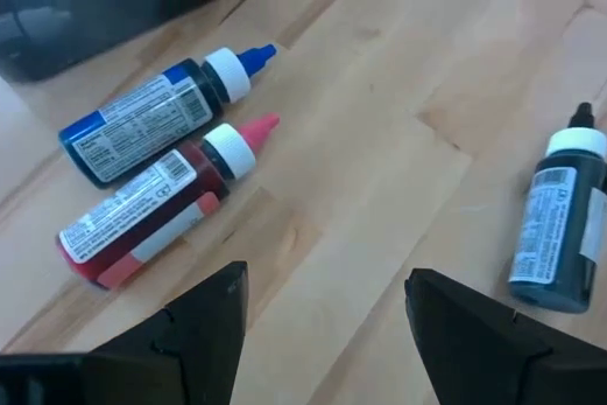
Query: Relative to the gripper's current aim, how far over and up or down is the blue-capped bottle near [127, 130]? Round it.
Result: To line the gripper up with the blue-capped bottle near [127, 130], it should move 0.09 m to the left and 0.03 m up.
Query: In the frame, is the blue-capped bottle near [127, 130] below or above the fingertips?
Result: In the frame, the blue-capped bottle near [127, 130] is above the fingertips.
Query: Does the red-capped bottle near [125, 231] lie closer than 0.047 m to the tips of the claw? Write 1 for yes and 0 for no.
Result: 0
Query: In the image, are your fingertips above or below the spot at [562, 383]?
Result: The fingertips appear above the spot at [562, 383] in the image.
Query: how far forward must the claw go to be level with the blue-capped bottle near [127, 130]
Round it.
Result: Projected onto the approach axis, the distance from the fingertips to the blue-capped bottle near [127, 130] comes to 0.08 m.
